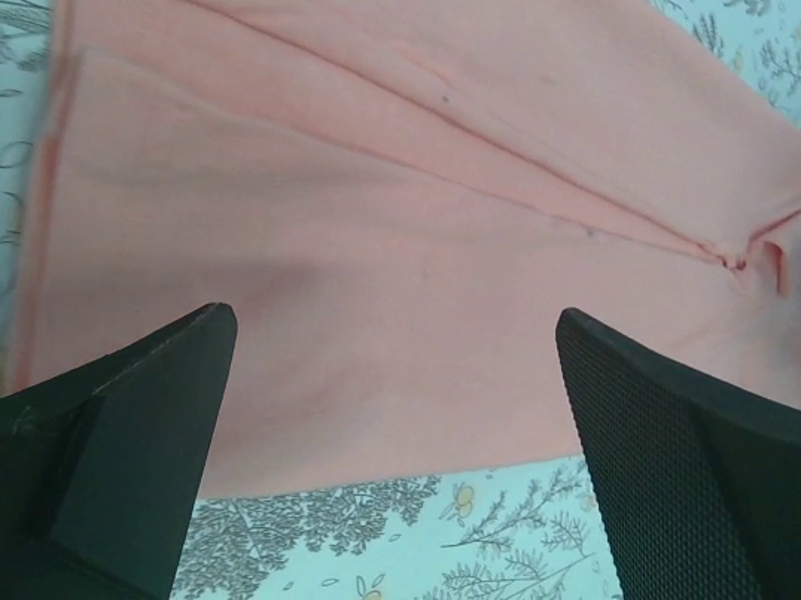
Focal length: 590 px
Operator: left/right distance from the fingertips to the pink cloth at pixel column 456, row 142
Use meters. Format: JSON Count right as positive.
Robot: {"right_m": 0.025}
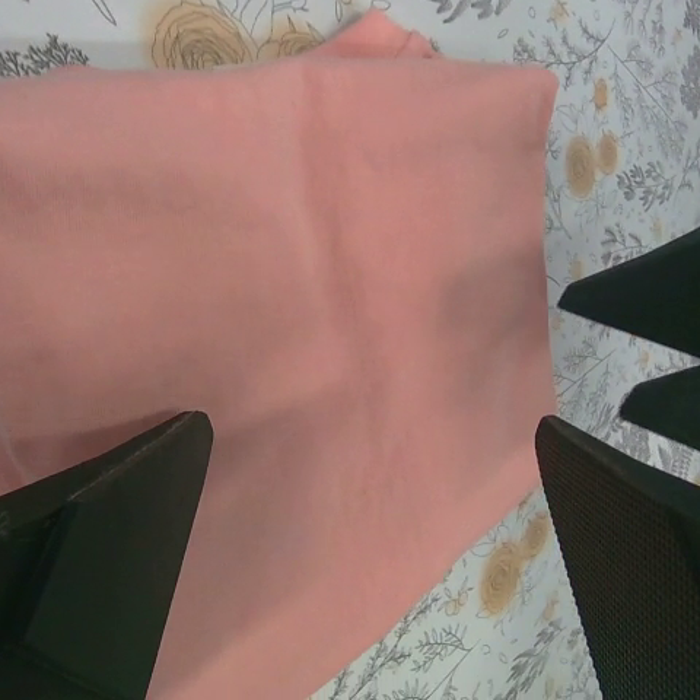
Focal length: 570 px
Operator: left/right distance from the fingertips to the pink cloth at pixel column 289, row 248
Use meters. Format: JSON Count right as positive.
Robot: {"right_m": -0.025}
